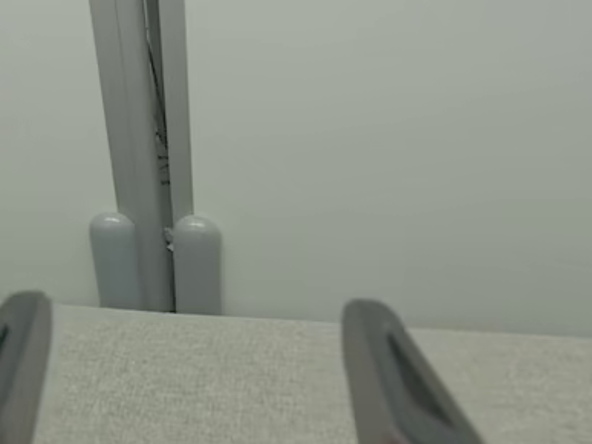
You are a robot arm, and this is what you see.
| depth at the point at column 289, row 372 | 0.30 m. |
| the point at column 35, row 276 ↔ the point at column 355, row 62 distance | 0.32 m. |
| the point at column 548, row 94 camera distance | 0.52 m. |
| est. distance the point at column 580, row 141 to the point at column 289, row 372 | 0.33 m. |
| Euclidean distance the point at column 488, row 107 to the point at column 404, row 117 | 0.05 m. |
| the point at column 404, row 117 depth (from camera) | 0.53 m. |
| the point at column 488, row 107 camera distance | 0.53 m. |
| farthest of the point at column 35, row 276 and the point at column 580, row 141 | The point at column 35, row 276. |
